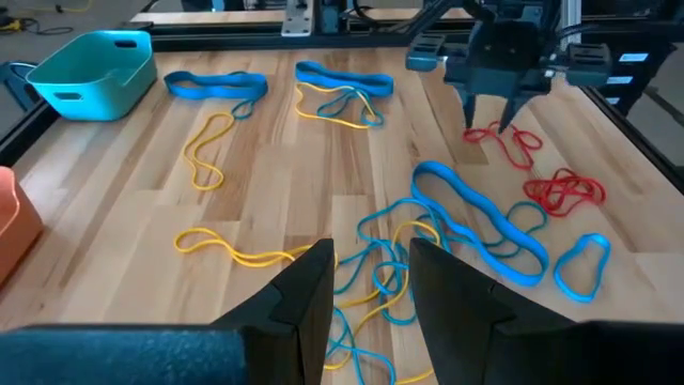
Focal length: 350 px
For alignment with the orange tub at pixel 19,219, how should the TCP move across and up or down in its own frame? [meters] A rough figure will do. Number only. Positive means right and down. (-0.29, 0.06)
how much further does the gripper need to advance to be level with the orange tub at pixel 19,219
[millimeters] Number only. 170
